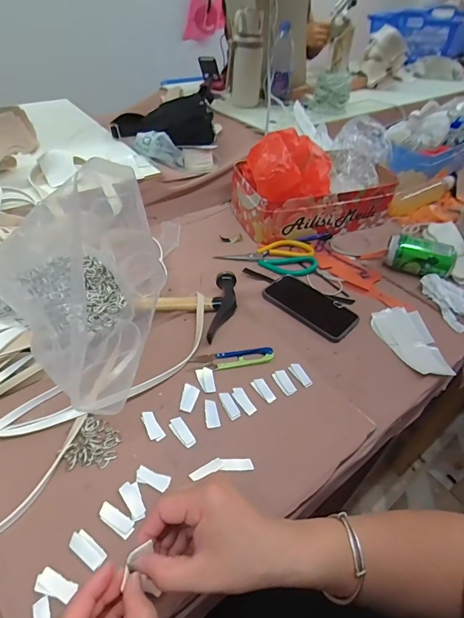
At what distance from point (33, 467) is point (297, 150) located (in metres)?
0.68

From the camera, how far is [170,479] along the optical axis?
1.349ft

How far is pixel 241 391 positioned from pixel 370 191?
0.56m

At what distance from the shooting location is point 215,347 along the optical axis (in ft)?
1.78

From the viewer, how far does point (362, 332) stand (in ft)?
2.01

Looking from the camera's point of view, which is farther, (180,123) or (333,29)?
(333,29)

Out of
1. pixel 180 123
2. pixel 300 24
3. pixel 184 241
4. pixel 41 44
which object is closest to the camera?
pixel 184 241

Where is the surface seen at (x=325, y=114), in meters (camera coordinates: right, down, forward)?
(0.261, -0.542, 1.080)

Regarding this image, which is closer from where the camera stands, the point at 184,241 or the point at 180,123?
the point at 184,241

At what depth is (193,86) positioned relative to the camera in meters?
1.13

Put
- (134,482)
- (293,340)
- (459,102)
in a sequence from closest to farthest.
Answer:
(134,482), (293,340), (459,102)

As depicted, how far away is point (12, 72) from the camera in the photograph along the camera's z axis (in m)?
1.58

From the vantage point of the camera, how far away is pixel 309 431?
1.524 feet

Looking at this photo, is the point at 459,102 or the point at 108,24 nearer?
the point at 459,102

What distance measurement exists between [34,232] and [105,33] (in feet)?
5.24

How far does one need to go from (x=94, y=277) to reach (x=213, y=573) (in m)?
0.43

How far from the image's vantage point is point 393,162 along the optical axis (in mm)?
1006

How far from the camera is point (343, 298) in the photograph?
67.6 cm

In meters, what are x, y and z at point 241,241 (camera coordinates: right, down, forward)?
(0.019, -0.135, 0.779)

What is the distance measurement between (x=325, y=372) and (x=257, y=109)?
83.1 cm

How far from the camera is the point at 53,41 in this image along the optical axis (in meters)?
1.55

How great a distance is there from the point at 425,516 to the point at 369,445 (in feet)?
0.49

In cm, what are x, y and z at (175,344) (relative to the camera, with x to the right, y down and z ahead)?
(-8.0, 5.0, 54.7)
